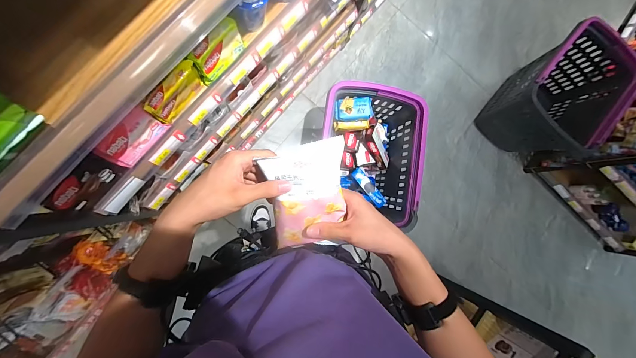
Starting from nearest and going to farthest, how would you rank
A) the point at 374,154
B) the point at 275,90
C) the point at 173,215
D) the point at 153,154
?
the point at 173,215 < the point at 153,154 < the point at 275,90 < the point at 374,154

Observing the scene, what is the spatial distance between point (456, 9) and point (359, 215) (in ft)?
6.331

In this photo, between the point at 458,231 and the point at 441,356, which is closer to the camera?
the point at 441,356

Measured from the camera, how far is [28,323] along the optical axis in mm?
1099

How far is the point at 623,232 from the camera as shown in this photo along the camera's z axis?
1705 millimetres

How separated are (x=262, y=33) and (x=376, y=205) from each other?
2.973ft

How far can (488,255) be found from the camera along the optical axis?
1696 millimetres

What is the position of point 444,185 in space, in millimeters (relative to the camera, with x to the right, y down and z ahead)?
(766, 40, 1659)

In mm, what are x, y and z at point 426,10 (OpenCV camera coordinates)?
(674, -1046, 1702)

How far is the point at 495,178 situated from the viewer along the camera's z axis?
171.3 cm

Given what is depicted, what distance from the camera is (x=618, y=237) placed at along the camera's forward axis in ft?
5.645

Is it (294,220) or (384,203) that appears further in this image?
(384,203)

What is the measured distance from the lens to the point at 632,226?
1612 millimetres

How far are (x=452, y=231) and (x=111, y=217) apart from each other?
5.472ft

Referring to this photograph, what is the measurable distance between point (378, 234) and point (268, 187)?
156 mm

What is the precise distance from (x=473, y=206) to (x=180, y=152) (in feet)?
5.378

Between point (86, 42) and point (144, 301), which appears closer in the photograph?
point (144, 301)

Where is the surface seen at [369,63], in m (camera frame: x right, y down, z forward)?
(0.307, -0.681, 1.621)

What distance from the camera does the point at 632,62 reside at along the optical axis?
1352mm

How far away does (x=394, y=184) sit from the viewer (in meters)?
1.270

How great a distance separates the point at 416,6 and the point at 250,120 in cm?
133.8

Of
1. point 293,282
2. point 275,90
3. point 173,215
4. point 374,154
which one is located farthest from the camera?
point 374,154

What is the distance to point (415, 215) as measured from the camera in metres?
1.107
